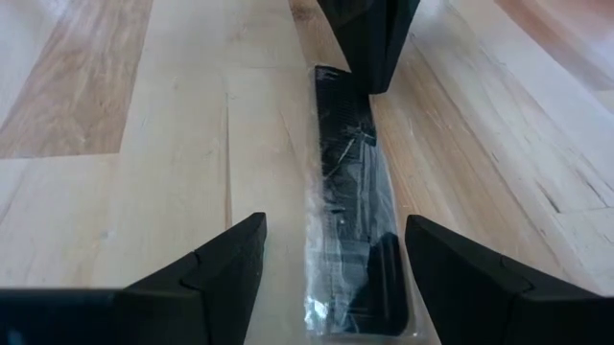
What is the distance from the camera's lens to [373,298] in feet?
0.342

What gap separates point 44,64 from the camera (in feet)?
0.495

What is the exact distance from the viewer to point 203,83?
0.156 meters

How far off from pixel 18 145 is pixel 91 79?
4.4 centimetres

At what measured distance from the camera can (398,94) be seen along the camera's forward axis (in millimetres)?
169

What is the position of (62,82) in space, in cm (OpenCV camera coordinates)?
(-11.6, -4.3, 14.6)

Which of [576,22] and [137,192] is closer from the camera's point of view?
[137,192]

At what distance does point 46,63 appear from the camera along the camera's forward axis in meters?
0.151

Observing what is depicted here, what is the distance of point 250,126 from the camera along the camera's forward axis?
0.144 m

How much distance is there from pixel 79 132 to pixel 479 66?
8.66 inches

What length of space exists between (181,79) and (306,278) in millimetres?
116

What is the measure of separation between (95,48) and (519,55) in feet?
0.852

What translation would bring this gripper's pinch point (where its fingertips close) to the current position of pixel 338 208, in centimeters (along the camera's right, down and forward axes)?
(0.2, -0.5, 1.4)

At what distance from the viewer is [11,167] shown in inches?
4.61

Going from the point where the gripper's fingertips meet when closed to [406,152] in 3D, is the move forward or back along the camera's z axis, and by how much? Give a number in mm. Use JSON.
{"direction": "forward", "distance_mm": 36}

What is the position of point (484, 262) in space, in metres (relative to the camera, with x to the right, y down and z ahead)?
(0.040, 0.020, 0.070)

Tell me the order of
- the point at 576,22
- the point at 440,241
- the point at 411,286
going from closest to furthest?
the point at 440,241, the point at 411,286, the point at 576,22

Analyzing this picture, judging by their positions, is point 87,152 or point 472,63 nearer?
point 87,152

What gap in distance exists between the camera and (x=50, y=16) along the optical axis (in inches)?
6.82

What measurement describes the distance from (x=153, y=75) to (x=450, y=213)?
0.154 metres

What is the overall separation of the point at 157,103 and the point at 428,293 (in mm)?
137

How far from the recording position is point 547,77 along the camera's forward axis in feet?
0.646

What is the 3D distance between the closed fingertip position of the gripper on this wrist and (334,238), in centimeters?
0.9

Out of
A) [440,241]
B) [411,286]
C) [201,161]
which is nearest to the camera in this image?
[440,241]

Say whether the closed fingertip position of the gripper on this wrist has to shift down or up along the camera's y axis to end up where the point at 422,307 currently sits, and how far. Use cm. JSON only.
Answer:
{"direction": "down", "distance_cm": 2.7}

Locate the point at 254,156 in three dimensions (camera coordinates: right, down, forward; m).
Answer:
(-0.023, -0.007, 0.134)
